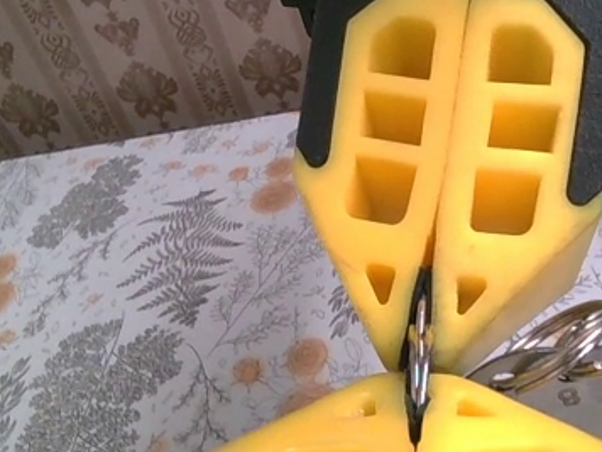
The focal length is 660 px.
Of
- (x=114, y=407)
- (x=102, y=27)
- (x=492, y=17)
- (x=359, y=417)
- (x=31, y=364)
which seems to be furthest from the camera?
(x=102, y=27)

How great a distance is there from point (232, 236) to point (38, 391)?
0.561 ft

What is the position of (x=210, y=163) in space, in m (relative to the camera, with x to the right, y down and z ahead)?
(-0.083, -0.060, 0.637)

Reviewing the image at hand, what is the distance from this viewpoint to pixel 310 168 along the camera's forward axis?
0.354 ft

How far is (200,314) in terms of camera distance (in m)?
0.49

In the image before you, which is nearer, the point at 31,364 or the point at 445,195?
the point at 445,195

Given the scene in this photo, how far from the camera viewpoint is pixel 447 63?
102mm

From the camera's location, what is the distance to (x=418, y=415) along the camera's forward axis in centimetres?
7.8

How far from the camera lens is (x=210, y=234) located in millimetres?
556

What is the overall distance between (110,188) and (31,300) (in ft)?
0.45

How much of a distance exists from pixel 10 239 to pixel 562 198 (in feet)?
2.01

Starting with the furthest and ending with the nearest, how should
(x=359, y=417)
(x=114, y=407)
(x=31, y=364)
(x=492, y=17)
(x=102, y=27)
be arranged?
(x=102, y=27)
(x=31, y=364)
(x=114, y=407)
(x=492, y=17)
(x=359, y=417)

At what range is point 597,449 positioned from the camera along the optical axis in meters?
0.07

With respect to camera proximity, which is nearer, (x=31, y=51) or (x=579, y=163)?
(x=579, y=163)

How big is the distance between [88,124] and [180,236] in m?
0.29

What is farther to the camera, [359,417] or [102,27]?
[102,27]

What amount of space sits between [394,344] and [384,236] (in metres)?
0.02

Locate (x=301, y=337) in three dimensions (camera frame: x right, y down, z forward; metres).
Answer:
(0.002, 0.073, 0.447)

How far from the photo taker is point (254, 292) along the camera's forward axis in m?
0.49

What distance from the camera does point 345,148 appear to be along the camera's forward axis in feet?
0.35

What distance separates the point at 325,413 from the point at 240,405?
1.162 feet

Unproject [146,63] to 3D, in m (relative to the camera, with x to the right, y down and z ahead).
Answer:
(-0.162, -0.174, 0.719)

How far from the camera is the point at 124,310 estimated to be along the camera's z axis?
51.9cm
